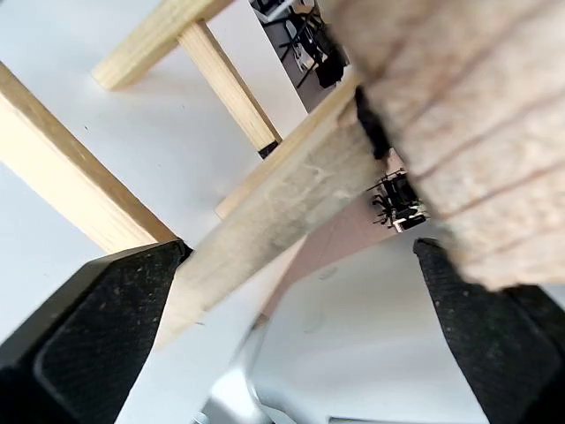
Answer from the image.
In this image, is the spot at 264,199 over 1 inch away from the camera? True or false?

True

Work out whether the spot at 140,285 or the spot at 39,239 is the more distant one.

spot at 39,239

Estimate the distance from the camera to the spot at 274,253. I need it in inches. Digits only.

3.4

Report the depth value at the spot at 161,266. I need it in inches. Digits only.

3.3

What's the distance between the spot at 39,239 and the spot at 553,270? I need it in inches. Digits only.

10.1

